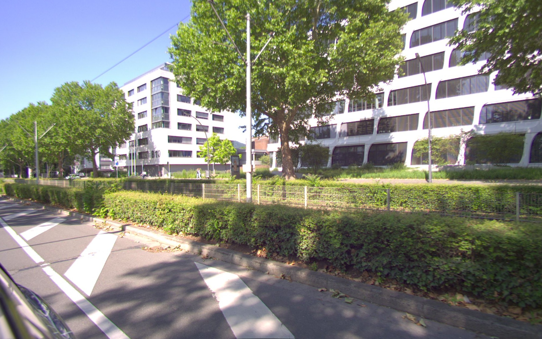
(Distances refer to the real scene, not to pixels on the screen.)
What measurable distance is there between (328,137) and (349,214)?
3765cm

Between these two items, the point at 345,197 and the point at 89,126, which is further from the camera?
the point at 89,126

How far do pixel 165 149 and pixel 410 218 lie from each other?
2514 inches

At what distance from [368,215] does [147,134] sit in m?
68.8

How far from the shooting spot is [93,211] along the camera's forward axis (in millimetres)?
9921

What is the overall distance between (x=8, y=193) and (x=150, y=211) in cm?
2098

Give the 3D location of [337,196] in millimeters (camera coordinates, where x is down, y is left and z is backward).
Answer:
(1129, -2903, -11580)

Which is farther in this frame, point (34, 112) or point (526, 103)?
point (34, 112)

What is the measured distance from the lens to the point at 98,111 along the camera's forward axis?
56298 millimetres

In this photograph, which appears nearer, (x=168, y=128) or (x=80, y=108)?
(x=80, y=108)

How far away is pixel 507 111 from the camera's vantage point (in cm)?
3080

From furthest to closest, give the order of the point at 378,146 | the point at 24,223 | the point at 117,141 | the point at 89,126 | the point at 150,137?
1. the point at 150,137
2. the point at 117,141
3. the point at 89,126
4. the point at 378,146
5. the point at 24,223

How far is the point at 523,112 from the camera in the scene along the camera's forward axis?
2999 centimetres

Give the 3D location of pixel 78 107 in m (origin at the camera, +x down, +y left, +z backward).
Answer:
(-11.83, 37.68, -56.22)

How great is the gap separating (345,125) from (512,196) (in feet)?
119

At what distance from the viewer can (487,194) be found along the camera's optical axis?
841cm

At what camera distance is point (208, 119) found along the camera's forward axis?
74.5 m

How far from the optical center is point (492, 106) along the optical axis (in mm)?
31617

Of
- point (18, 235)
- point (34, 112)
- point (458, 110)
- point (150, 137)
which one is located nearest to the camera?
point (18, 235)

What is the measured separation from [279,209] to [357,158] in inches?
1336

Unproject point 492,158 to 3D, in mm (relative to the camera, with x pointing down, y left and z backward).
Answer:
(-923, -20534, -25664)

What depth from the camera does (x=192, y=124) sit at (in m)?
70.6

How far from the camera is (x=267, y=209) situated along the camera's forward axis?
11133mm
